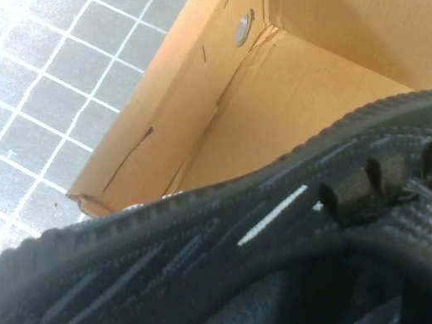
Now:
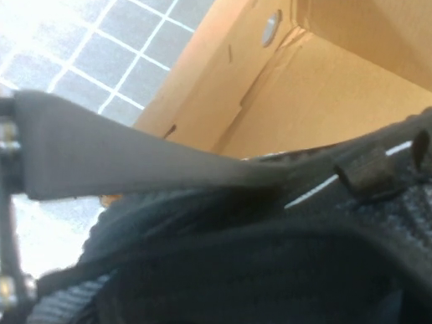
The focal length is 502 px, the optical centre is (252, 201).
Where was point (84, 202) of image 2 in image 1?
[65, 208]
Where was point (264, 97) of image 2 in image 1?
[240, 96]
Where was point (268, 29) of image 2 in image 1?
[241, 29]
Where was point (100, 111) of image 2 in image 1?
[76, 117]
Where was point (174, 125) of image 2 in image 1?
[151, 127]
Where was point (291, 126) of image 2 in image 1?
[268, 124]
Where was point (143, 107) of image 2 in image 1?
[119, 111]
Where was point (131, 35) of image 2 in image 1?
[104, 40]
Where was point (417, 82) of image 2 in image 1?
[389, 76]
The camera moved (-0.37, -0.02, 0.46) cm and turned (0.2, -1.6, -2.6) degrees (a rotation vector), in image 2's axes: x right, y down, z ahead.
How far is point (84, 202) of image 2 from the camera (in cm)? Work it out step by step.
Match in image 1: (65, 208)
Lens distortion: small
With the camera's turn undone = (65, 208) rotated by (-0.2, 1.6, 2.6) degrees = (81, 202)
Disparity in x = 81 - 84 = -3 px, too small to triangulate
Depth by eye ≈ 40.2 cm
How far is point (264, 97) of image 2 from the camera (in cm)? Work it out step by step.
Match in image 1: (240, 96)
Lens distortion: small
With the camera's turn undone = (240, 96) rotated by (-0.2, 1.6, 2.6) degrees = (259, 98)
Disparity in x = 259 - 264 = -5 px, too small to triangulate
Depth by eye ≈ 40.7 cm
